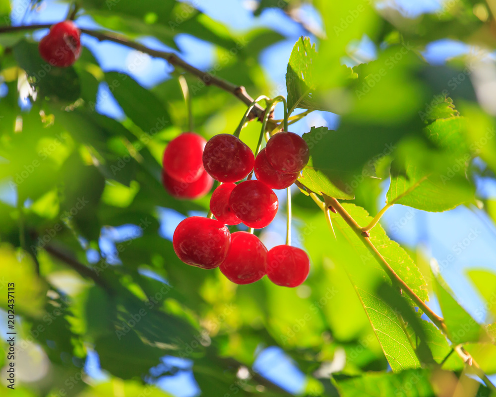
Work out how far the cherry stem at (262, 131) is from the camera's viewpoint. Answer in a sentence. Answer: The camera is 19.8 cm from the cherry stem at (262, 131).
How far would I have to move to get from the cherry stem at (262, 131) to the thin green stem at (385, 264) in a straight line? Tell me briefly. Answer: Straight line: 6.1 cm.
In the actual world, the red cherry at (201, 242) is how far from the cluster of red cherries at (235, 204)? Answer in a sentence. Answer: It's about 1.9 cm.
